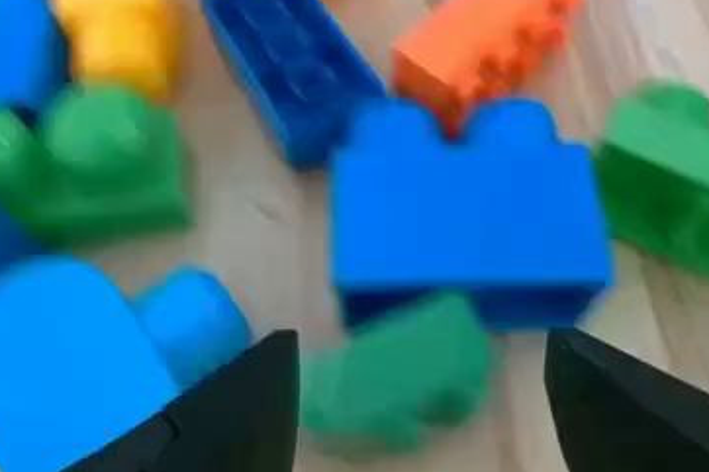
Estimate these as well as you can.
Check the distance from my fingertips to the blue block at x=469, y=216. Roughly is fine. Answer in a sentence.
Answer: The Euclidean distance from the gripper fingertips to the blue block at x=469, y=216 is 6 cm.
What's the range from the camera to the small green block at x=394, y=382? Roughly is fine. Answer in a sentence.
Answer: Seen from the camera, the small green block at x=394, y=382 lies at a depth of 14 cm.
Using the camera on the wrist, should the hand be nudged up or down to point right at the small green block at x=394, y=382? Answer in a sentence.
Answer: For the jaws to point directly at the small green block at x=394, y=382, the camera frame direction is down.
